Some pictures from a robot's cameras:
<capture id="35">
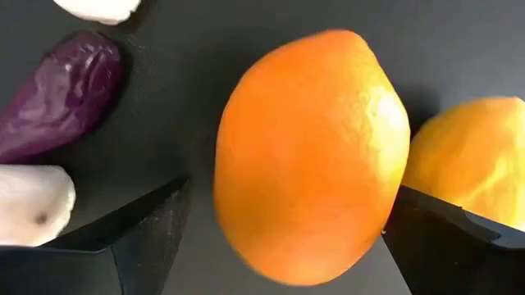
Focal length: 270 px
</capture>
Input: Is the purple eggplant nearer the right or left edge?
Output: left
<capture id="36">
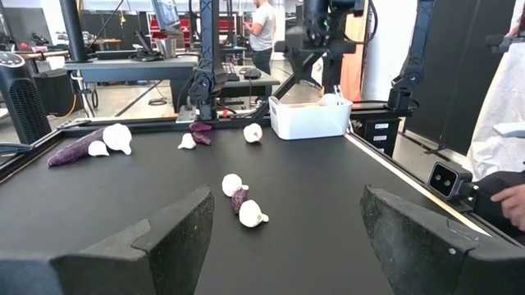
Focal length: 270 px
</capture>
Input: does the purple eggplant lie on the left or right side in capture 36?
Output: left
